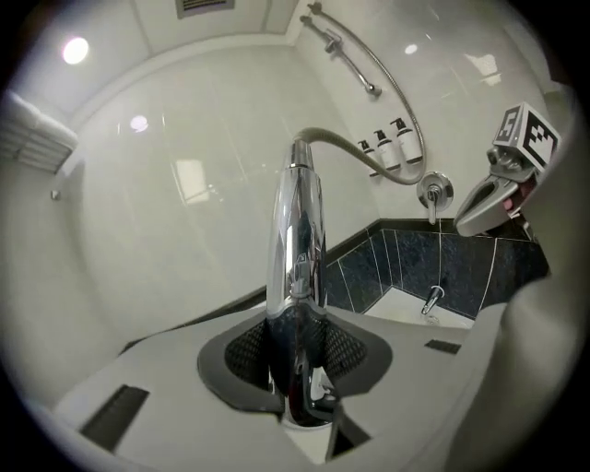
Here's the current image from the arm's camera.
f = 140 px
Find the difference in distance from the camera, the spot at (225,135) versus the chrome shower head handle @ (295,267). Measure in inches. Just the number.
Answer: 14.2
What's the distance to the spot at (173,275) from the camera position, in inches? Just the number.
Answer: 16.3
At what distance from the camera does the spot at (393,219) appear, in inches? Just the number.
Answer: 23.9
I want to know how far the spot at (194,292) is from the camera. Measure in inches. Just the number.
Answer: 17.3
camera to the spot at (321,170) distance pls
Measure in inches. Just the number.
Answer: 22.0
What is the distance between the camera and the spot at (329,195), in inches? Just the number.
Answer: 22.8
distance from camera to the spot at (277,115), in inches? Just the number.
Answer: 19.0
Checking: how far is the chrome shower head handle @ (295,267) from the spot at (173,275), in inches? Just the number.
Answer: 22.5
